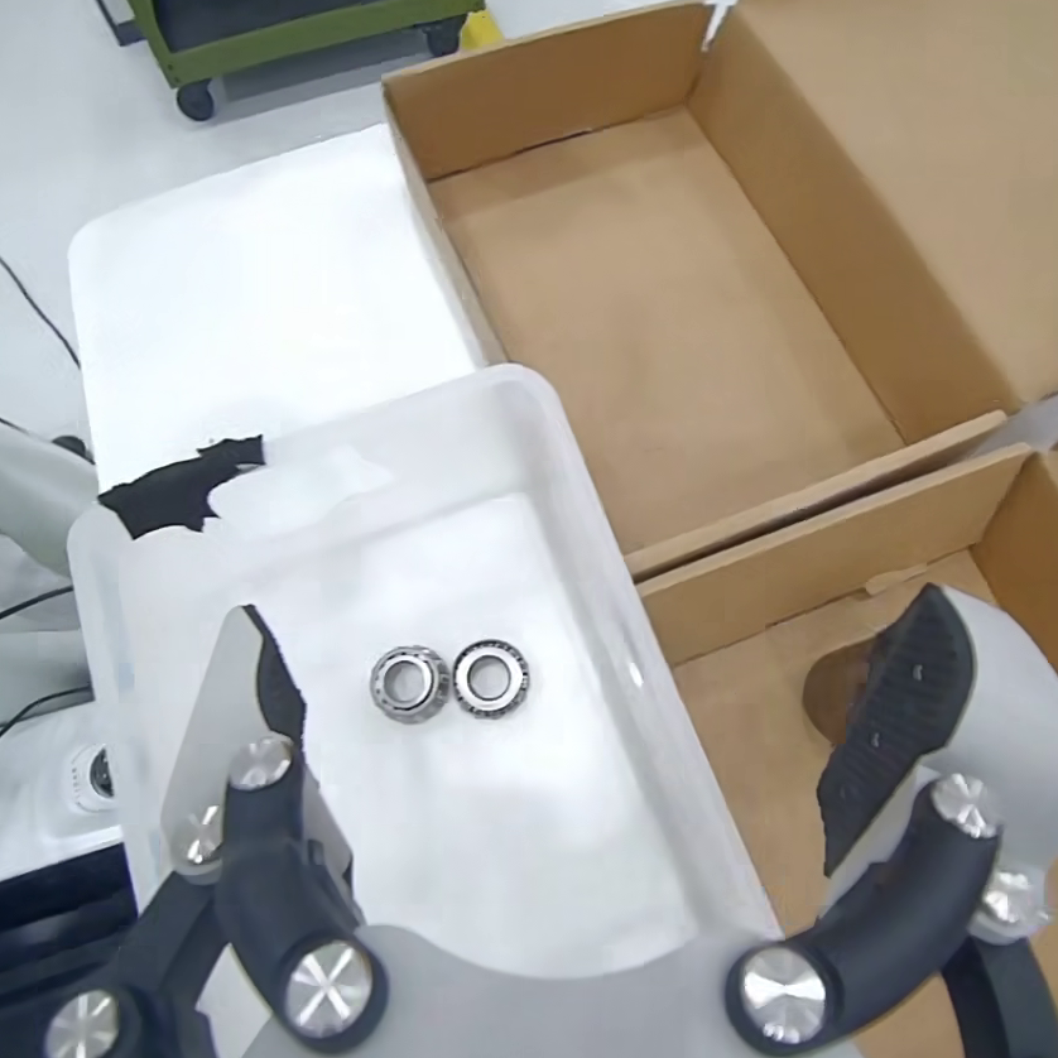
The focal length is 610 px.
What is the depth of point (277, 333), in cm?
35.8
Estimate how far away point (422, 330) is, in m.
0.358
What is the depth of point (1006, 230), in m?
0.285
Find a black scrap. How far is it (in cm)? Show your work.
Location: (179, 485)
Opposite edges: (123, 523), (264, 462)
Size in the image = √((264 − 123)² + (523 − 462)²) = 154 px
Real size ≈ 6.1 cm
Distance from the camera = focal length × real size ÷ size in the image = 610 × 6.1 ÷ 154 = 24.2 cm
